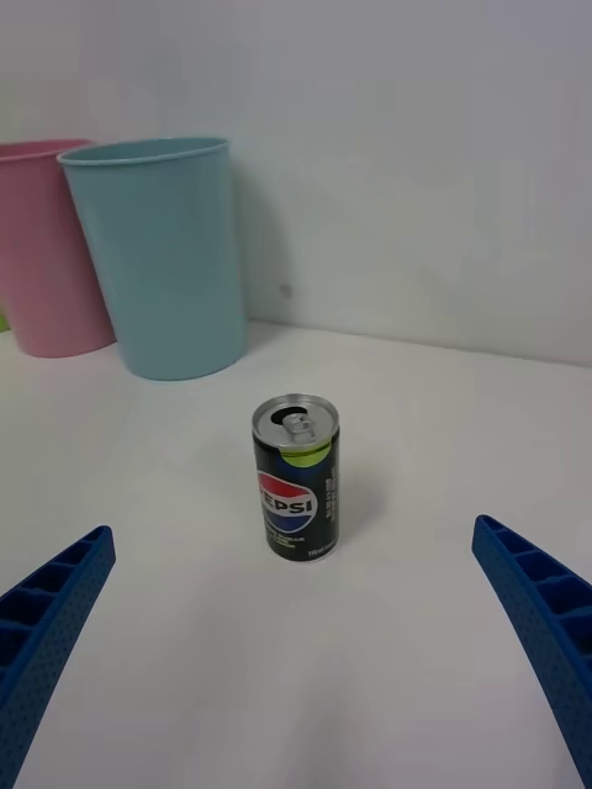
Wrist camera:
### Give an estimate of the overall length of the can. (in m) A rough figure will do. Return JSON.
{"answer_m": 0.11}

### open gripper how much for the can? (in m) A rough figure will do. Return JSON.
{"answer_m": 0.05}

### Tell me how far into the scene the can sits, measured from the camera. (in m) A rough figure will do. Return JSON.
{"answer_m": 0.27}

